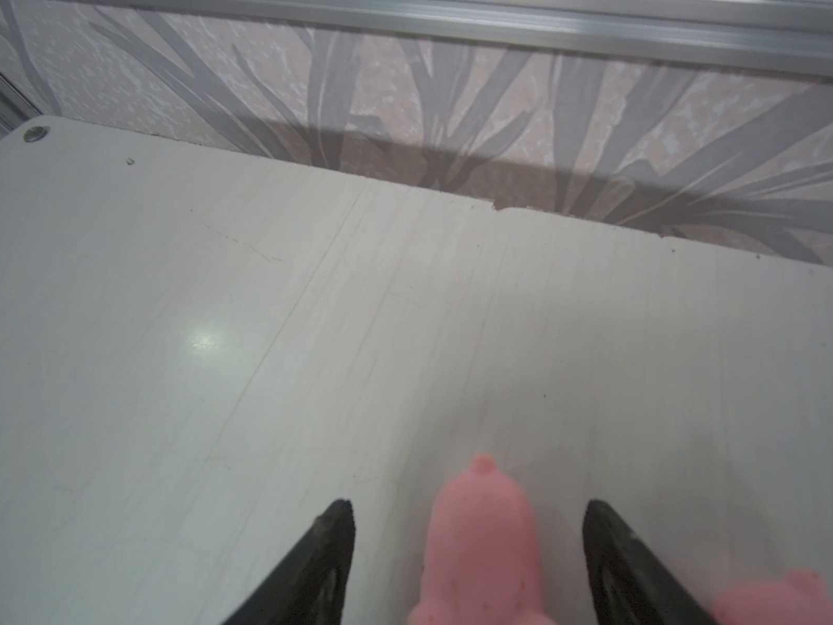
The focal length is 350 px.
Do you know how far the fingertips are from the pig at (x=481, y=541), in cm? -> Approximately 1.2 cm.
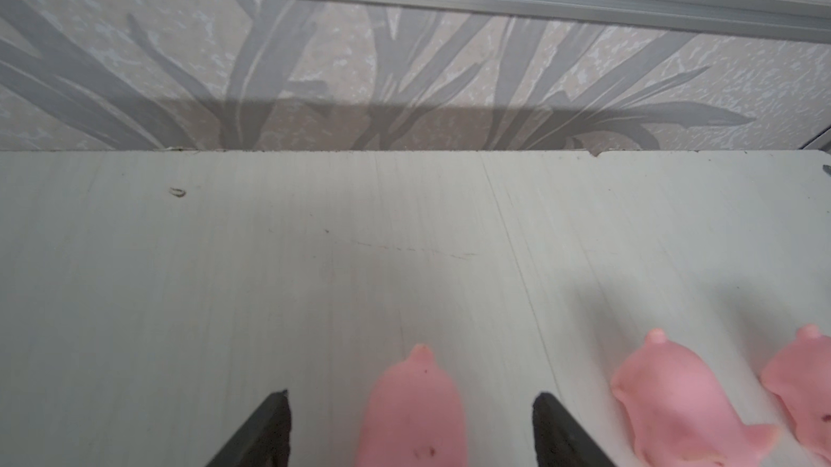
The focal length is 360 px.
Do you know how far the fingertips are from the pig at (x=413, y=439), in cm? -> Approximately 0.7 cm.
